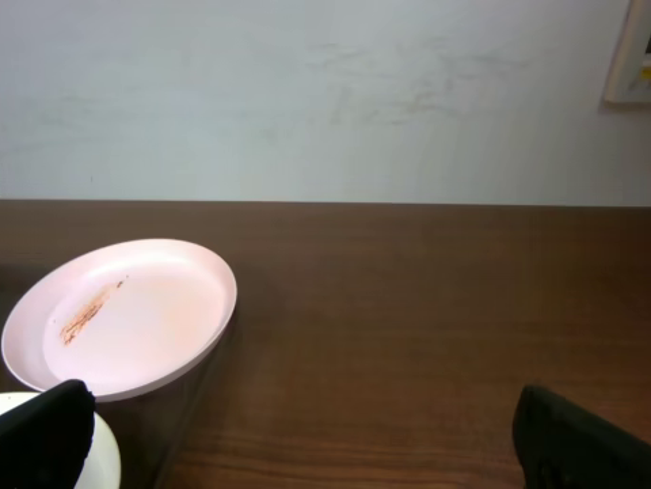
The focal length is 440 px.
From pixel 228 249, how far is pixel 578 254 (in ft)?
1.291

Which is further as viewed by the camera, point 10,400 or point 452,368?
point 452,368

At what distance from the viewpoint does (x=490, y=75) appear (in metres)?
0.547

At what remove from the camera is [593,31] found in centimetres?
52.1

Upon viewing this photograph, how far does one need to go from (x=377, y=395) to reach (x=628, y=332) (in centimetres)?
23.2

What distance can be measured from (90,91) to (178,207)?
190mm

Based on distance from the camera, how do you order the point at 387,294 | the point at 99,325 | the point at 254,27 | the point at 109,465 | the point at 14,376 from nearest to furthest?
the point at 109,465, the point at 14,376, the point at 99,325, the point at 387,294, the point at 254,27

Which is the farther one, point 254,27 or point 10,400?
point 254,27

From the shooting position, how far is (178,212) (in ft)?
1.963

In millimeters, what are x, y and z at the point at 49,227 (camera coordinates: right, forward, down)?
(-361, 554, -22)

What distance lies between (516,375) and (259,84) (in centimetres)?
43.8

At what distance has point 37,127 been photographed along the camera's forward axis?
0.588 metres

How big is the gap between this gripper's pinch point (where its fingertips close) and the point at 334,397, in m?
0.236

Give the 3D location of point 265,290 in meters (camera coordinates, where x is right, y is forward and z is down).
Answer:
(-0.061, 0.437, 0.045)

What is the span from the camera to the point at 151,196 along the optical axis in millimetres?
633

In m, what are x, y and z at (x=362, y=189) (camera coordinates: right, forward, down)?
(0.051, 0.621, -0.077)

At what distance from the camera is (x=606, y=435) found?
0.236 feet

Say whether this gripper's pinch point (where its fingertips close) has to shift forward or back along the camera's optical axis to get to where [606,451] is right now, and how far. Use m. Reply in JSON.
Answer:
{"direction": "back", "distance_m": 0.025}

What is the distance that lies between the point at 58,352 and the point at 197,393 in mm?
125

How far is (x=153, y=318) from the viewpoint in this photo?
381 mm

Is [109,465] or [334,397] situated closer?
[109,465]

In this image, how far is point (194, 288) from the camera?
0.408m

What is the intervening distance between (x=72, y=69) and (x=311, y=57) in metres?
0.313

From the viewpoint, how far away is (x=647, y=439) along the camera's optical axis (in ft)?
0.960

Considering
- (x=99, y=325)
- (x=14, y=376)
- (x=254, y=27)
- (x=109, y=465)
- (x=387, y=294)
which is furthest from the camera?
(x=254, y=27)

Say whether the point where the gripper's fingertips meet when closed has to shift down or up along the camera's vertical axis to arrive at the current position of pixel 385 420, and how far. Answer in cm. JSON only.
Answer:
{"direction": "down", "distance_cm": 8.5}

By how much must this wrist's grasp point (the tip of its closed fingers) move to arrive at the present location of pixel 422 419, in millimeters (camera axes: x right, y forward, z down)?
(71, 209, 84)
